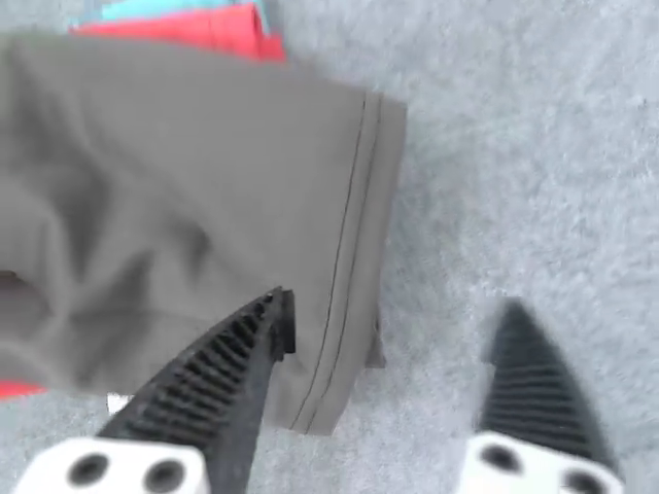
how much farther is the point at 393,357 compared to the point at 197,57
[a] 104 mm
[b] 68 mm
[b] 68 mm
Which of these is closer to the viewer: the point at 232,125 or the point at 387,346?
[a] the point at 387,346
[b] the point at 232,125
[b] the point at 232,125
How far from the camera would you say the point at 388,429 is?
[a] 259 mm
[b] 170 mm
[a] 259 mm
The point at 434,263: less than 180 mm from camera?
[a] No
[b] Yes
[a] No
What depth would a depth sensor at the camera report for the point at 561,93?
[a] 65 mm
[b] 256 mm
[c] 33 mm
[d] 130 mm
[b] 256 mm
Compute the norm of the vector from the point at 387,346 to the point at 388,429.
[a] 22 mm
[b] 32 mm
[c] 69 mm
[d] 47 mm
[d] 47 mm
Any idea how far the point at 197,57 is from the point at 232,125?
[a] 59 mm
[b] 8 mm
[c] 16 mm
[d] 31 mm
[d] 31 mm
